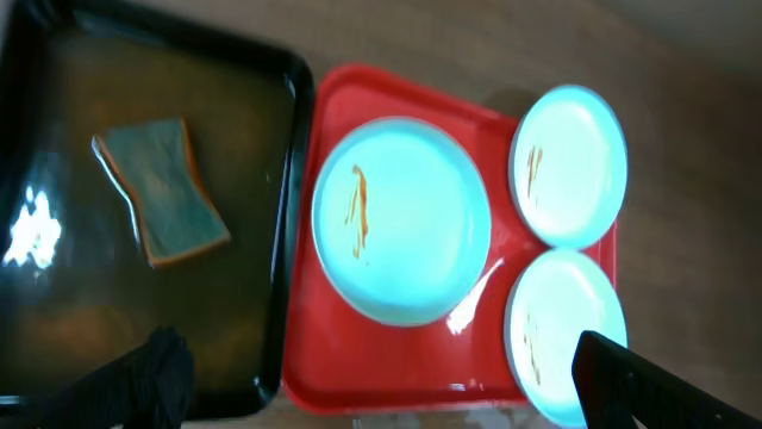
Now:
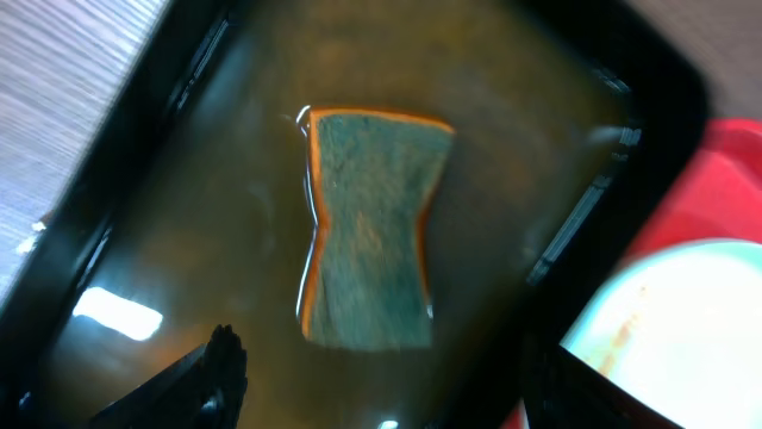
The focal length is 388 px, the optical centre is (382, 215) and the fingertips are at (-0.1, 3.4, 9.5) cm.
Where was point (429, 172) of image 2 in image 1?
[177, 141]
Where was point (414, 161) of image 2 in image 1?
[166, 139]
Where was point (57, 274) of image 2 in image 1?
out of view
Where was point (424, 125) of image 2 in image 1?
[164, 120]
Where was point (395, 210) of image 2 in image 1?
[169, 167]
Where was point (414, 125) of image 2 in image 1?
[158, 122]
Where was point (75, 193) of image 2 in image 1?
out of view
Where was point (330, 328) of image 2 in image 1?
[161, 248]
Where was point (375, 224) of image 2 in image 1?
[160, 179]
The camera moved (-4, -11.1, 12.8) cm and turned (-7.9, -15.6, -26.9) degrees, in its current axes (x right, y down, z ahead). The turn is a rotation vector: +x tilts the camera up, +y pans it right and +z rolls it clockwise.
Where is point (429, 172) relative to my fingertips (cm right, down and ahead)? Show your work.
Same point in image 1: (177, 141)
Lens distortion: small
Corrected for the turn = (177, 141) rotated by (7.9, 15.6, 26.9) degrees = (352, 35)
Parallax in y = 35 - 172 = -137 px
Pixels from centre = 35 - 215 = -180 px
Depth = (focal length · move down - pixels from centre · move ahead) / parallax = (388 · (-11.1) - (-180) · 12.8) / (-137) = (-4306.8 - (-2304)) / (-137) = -2002.8 / (-137) = 14.6 cm
Right of the camera = (x - centre x) · depth / focal length = (429 - 382) · 14.6 / 388 = 1.8 cm
Down from the camera = (y - centre y) · depth / focal length = (172 - 215) · 14.6 / 388 = -1.6 cm
Offset = (right, down, depth) - fingertips = (1.8, -1.6, 14.6) - (-0.1, 3.4, 9.5) = (1.9, -5.0, 5.1) cm
Between the fingers? no
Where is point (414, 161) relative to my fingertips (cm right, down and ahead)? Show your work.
Same point in image 1: (166, 139)
Lens distortion: small
Corrected for the turn = (166, 139) rotated by (7.9, 15.6, 26.9) degrees = (344, 29)
Parallax in y = 29 - 161 = -132 px
Pixels from centre = 29 - 215 = -186 px
Depth = (focal length · move down - pixels from centre · move ahead) / parallax = (388 · (-11.1) - (-186) · 12.8) / (-132) = (-4306.8 - (-2380.8)) / (-132) = -1926 / (-132) = 14.6 cm
Right of the camera = (x - centre x) · depth / focal length = (414 - 382) · 14.6 / 388 = 1.2 cm
Down from the camera = (y - centre y) · depth / focal length = (161 - 215) · 14.6 / 388 = -2.0 cm
Offset = (right, down, depth) - fingertips = (1.2, -2.0, 14.6) - (-0.1, 3.4, 9.5) = (1.3, -5.4, 5.1) cm
Between the fingers? no
